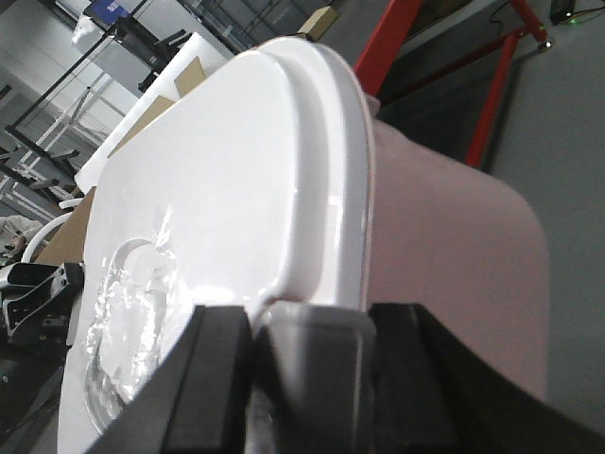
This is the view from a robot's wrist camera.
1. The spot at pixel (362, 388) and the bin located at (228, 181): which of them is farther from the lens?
The bin located at (228, 181) sits farther back.
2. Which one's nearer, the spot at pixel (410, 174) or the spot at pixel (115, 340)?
The spot at pixel (410, 174) is nearer the lens.
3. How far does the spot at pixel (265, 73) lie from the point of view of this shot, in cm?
17.1 cm.
